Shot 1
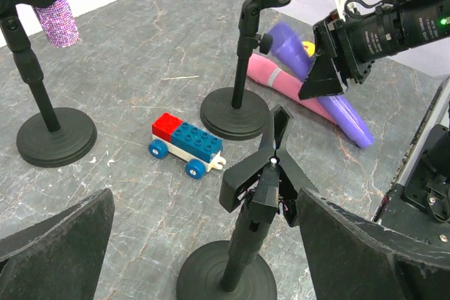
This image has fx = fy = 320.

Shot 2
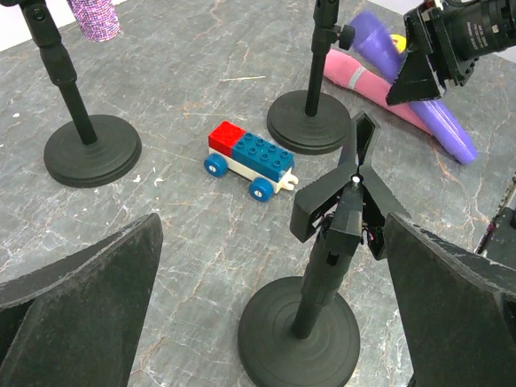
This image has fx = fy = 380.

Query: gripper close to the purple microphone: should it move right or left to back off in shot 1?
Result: Right.
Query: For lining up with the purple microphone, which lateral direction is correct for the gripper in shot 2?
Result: Left.
